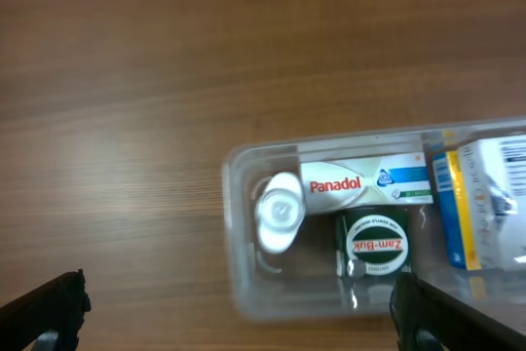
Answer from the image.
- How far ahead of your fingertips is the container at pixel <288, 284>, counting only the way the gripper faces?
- ~17.8cm.
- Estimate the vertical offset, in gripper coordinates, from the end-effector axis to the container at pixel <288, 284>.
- Down 17.6cm.
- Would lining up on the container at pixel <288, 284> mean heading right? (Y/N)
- Y.
